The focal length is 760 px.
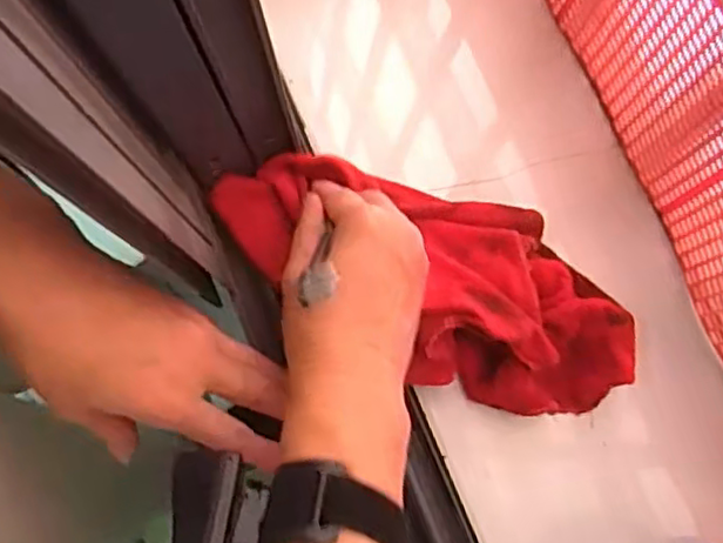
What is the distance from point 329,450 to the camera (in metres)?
0.32

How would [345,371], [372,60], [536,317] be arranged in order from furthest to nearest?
[372,60], [536,317], [345,371]

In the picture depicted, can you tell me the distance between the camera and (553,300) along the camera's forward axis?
443 mm

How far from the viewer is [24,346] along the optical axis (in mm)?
317

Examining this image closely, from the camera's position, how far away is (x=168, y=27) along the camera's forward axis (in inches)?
14.23

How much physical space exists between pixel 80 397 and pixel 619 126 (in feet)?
1.20

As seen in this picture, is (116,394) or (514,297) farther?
(514,297)

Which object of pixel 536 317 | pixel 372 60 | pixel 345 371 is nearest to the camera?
pixel 345 371

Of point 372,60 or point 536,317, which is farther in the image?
point 372,60

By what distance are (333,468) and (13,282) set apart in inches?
6.01

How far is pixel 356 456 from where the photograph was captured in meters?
0.32

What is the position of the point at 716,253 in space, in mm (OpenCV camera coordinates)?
(207, -11, 441)

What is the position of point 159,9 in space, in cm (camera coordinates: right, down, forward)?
(-9.4, -12.2, 35.3)

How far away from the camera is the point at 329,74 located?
3.961ft

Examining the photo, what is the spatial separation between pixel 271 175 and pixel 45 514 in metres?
0.34

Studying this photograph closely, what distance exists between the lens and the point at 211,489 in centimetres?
33.0

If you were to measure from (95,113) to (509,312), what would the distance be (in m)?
0.25

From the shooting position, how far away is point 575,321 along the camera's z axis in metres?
0.44

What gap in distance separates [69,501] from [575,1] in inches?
21.60

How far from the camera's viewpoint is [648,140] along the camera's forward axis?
1.539 ft

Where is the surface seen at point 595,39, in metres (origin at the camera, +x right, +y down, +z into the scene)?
(0.150, -0.149, 0.485)

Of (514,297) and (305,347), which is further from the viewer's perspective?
(514,297)

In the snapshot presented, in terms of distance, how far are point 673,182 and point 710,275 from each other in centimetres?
6.0
